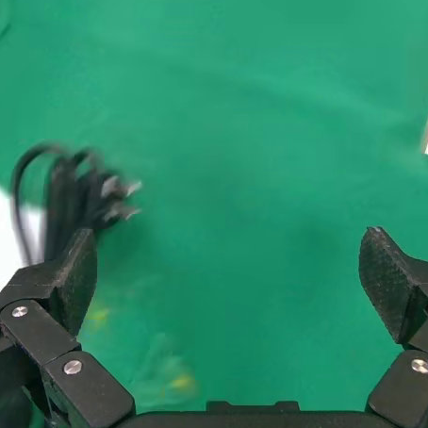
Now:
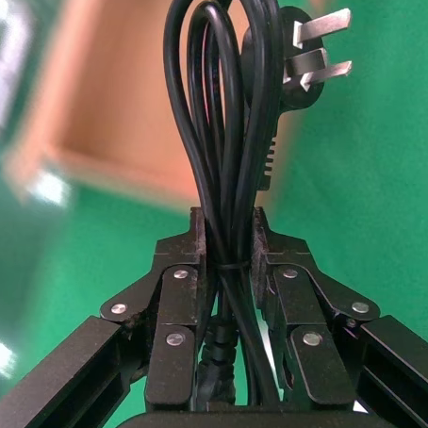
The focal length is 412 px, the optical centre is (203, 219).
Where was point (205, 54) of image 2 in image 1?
moved
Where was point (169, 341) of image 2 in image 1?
on the gripper
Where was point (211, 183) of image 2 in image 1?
moved
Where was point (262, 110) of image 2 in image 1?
moved
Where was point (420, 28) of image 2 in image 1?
out of view
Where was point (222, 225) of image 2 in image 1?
moved
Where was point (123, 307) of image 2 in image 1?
on the gripper
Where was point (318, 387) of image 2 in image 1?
on the gripper
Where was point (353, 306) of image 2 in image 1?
on the gripper
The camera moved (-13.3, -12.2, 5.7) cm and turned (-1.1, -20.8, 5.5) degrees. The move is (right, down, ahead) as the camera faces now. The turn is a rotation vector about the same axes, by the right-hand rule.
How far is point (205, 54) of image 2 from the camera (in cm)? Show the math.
Match in image 1: it moved, so can't triangulate
Estimated depth ~ 14.0 cm
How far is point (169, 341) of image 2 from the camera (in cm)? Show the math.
Match in image 1: it moves with the camera, so can't triangulate
Estimated depth ~ 9.6 cm
